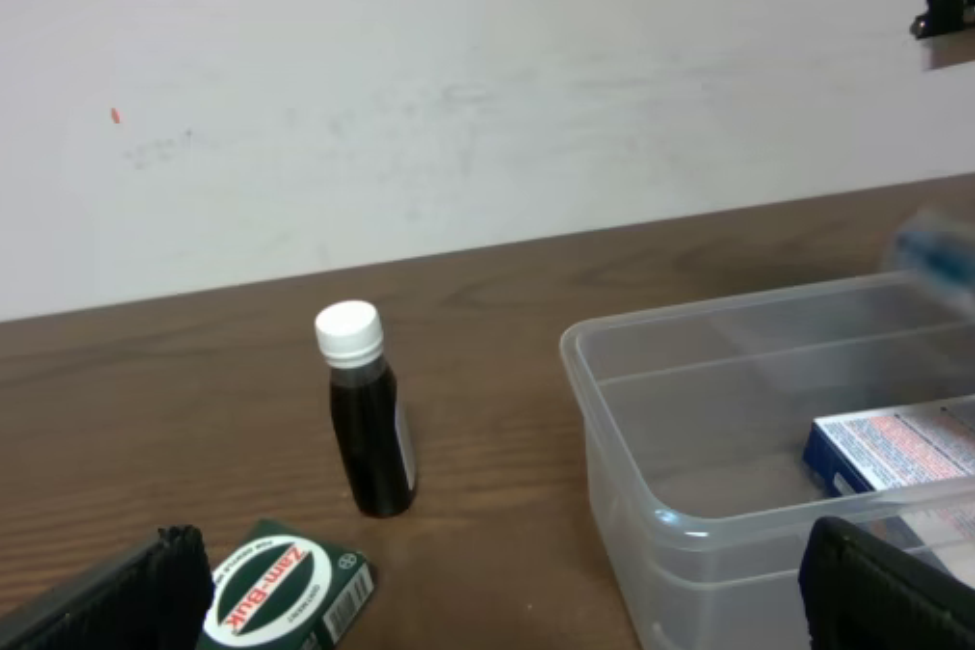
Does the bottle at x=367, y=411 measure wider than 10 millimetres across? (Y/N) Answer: Y
